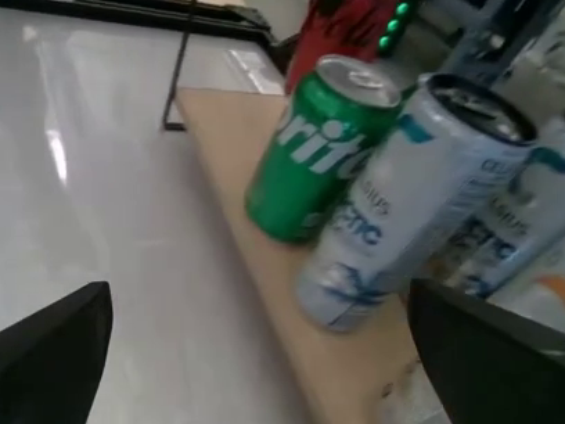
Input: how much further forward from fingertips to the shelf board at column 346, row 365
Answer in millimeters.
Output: 135mm
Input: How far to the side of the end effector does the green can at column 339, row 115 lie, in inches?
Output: 2.3in to the right
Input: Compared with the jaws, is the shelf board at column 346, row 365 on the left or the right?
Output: Right
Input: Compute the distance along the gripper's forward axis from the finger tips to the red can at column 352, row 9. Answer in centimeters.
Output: 26.4cm
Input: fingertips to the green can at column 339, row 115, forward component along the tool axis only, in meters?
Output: 0.172m
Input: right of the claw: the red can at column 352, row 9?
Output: Yes
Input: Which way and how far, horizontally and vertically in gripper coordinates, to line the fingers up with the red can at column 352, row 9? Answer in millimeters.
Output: 86mm to the right, 92mm up
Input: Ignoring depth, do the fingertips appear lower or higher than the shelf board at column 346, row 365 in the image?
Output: Higher
